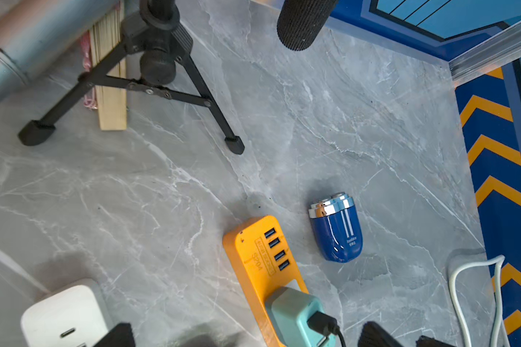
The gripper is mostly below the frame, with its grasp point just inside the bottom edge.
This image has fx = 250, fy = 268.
Relative to where the gripper currently aims, the silver metal cylinder lies 14.2 cm left and 10.0 cm up.
